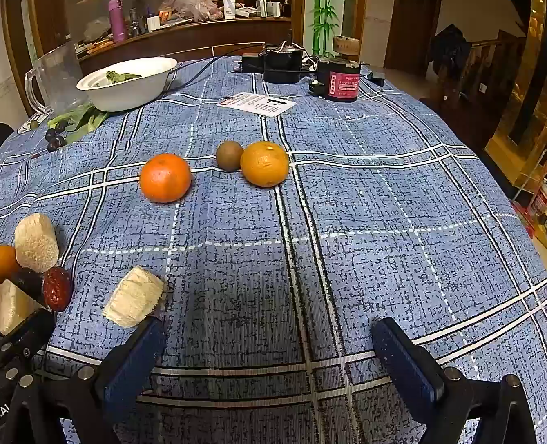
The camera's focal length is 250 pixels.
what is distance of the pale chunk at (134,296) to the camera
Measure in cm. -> 9.6cm
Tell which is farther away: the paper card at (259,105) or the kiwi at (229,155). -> the paper card
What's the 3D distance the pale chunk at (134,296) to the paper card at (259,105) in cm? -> 25.3cm
